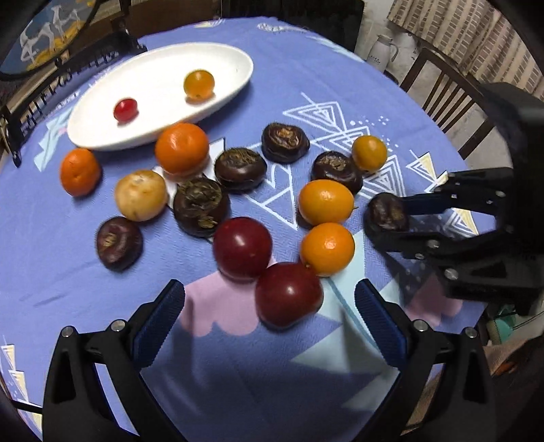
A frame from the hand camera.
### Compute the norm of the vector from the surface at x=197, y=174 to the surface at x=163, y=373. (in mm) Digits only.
159

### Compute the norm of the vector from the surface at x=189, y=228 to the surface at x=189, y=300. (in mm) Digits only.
49

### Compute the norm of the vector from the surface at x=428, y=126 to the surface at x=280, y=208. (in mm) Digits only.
312

